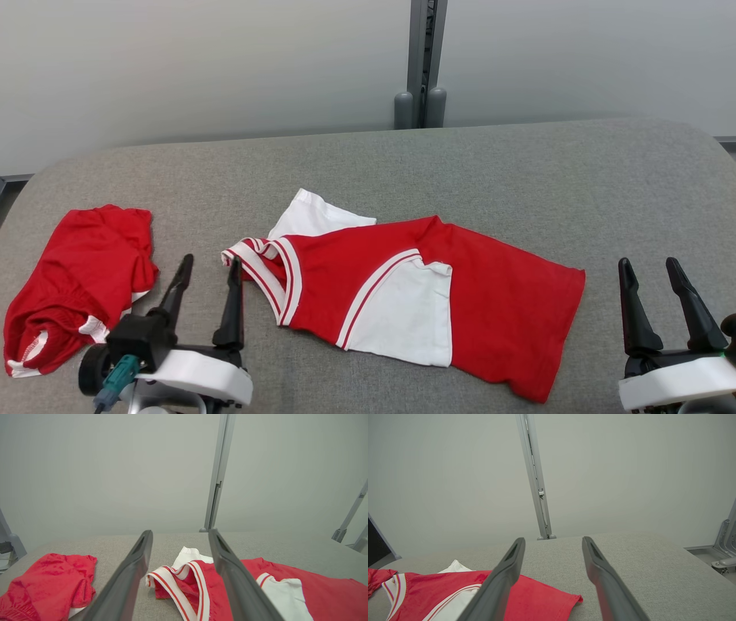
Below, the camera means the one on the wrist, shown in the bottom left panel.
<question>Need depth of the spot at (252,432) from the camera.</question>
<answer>627 mm</answer>
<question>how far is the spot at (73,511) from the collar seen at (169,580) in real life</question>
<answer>651 mm</answer>
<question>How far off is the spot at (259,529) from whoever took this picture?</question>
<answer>877 mm</answer>
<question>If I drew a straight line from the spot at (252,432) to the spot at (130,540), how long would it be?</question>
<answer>693 mm</answer>
